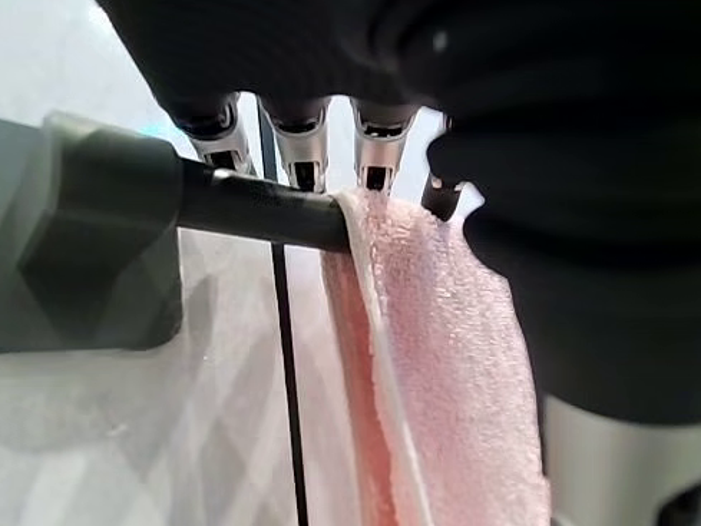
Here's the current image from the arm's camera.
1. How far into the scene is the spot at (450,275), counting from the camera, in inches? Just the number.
7.3
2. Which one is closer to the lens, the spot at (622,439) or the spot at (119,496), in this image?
spot at (622,439)
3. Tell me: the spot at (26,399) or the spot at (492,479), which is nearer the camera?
spot at (26,399)
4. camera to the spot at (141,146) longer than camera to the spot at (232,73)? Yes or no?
Yes
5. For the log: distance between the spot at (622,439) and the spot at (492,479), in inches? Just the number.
4.8
